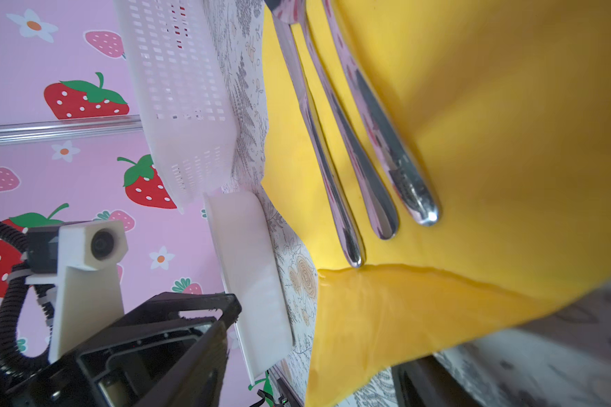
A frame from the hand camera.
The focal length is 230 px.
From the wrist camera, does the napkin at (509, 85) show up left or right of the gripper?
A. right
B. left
A
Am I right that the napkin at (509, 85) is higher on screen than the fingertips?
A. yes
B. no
A
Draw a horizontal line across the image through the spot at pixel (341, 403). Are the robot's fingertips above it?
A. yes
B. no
A
